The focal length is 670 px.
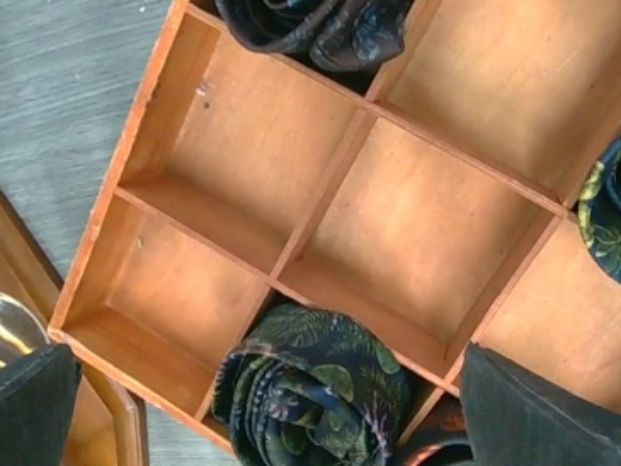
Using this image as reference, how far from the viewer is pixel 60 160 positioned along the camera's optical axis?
357mm

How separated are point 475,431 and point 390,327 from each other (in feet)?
0.525

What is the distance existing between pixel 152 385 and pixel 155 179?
101mm

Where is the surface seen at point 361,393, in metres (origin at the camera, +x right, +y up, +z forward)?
(0.020, -0.063, 0.260)

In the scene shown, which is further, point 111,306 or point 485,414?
point 111,306

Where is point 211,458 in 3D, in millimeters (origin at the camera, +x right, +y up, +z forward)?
(-56, -128, 370)

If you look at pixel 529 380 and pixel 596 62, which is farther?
pixel 596 62

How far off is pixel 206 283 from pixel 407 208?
11.1 cm

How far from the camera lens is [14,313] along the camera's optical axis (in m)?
0.253

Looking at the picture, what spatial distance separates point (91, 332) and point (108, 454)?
0.088 meters

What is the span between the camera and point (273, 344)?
0.267m

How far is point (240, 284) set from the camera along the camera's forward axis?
13.47 inches

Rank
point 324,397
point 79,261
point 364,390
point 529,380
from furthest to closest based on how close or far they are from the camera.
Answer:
1. point 79,261
2. point 364,390
3. point 324,397
4. point 529,380

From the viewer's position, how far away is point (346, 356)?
10.41 inches

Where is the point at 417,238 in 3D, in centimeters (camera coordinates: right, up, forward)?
(4.9, -0.3, 31.2)

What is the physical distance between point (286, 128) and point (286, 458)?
0.151 metres

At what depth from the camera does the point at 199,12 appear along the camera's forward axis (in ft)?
0.888

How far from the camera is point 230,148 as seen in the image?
1.077ft

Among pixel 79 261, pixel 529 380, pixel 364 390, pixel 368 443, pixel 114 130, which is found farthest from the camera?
pixel 114 130

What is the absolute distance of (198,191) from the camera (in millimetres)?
335

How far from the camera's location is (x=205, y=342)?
352 millimetres

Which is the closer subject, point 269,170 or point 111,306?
point 269,170

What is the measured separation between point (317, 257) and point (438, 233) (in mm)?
58
